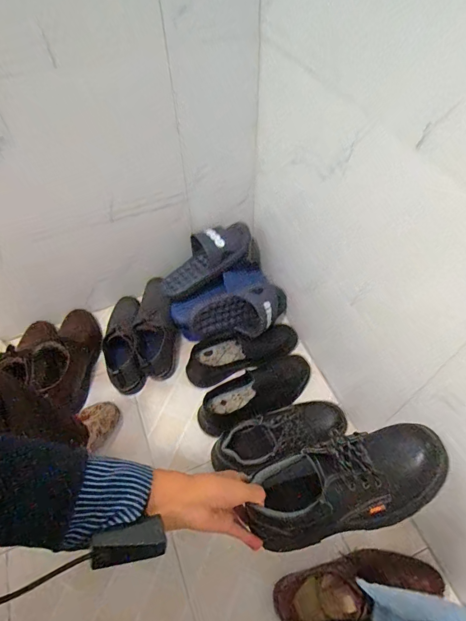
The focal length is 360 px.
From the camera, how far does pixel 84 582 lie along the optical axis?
25.24 inches

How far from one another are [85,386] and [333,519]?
606mm

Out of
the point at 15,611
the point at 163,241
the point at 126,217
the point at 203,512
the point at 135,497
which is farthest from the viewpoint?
the point at 163,241

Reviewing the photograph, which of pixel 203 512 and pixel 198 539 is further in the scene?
pixel 198 539

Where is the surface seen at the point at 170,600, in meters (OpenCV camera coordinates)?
(-0.112, 0.520, 0.642)

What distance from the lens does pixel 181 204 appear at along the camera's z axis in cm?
84.4

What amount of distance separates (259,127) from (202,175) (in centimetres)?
16.2

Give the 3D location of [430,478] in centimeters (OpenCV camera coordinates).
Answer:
(25.8, 21.9, 46.5)

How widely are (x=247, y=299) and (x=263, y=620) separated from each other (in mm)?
593

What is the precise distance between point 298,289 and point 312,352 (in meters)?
0.161

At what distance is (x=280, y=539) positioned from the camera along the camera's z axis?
48.1 cm

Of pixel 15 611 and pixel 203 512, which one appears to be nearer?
pixel 203 512

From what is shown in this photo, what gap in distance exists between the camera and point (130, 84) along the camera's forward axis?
1.842ft

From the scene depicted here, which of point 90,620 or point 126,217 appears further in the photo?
point 126,217

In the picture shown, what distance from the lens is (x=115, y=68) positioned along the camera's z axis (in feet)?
1.694

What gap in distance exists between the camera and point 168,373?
2.802ft

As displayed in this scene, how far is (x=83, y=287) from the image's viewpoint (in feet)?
3.063

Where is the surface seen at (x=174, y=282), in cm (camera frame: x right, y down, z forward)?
(-14.4, -6.9, 87.3)

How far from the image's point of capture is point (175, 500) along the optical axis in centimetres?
40.1

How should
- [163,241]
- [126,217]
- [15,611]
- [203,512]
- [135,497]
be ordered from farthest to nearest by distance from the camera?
[163,241] > [126,217] > [15,611] > [203,512] > [135,497]

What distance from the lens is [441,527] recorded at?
0.585 meters

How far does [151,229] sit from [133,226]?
0.043 metres

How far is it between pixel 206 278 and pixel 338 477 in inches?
20.75
